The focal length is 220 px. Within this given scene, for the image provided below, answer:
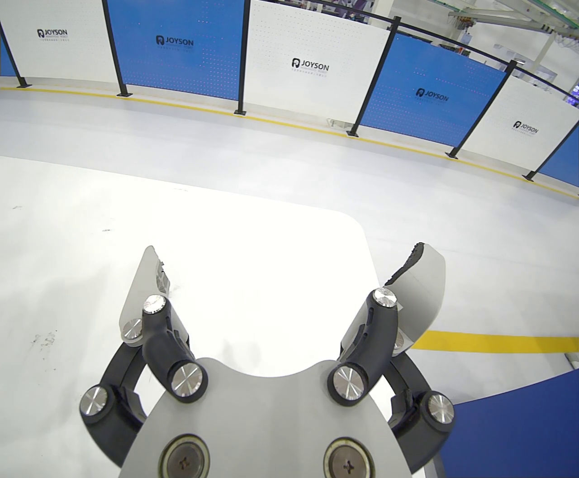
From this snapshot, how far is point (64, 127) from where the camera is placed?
1723 millimetres

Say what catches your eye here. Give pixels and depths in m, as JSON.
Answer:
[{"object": "white table", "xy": [226, 253], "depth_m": 0.338}]

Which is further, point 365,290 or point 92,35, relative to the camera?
point 92,35

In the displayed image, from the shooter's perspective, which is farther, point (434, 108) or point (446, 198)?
point (434, 108)

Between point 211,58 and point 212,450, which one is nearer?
point 212,450

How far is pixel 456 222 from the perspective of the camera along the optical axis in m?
1.689

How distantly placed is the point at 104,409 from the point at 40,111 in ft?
10.002

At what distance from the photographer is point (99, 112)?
1973 millimetres

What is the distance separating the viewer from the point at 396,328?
7.5cm

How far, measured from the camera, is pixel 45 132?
1636mm

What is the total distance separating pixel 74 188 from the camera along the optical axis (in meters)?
0.387

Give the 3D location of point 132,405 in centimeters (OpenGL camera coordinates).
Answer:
(-4.8, -5.9, -7.0)

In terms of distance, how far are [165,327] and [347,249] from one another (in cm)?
33.9

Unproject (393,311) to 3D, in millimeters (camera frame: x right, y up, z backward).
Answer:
(44, -30, -78)

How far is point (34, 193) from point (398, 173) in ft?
7.899

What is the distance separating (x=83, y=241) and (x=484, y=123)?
3.752 m

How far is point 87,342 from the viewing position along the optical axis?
9.03 inches

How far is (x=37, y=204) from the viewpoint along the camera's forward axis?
34.8cm
